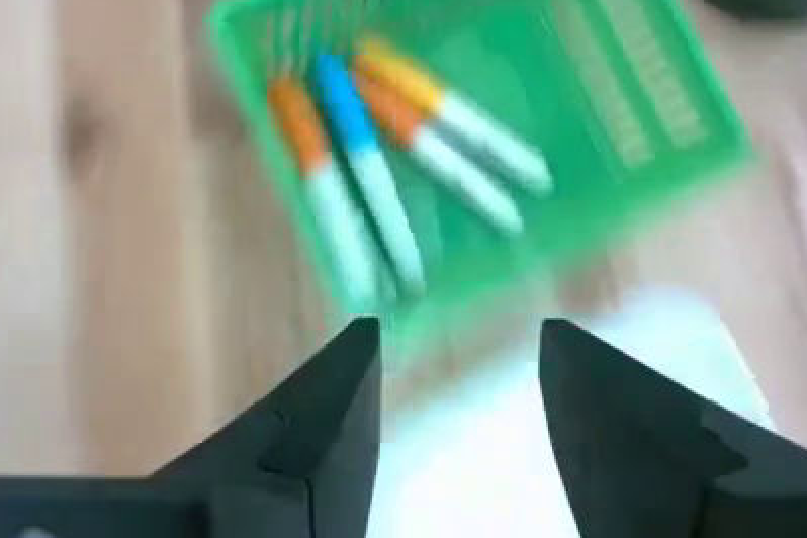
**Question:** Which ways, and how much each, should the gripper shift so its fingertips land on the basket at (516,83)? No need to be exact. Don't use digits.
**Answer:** four centimetres right, two centimetres up, seventeen centimetres forward

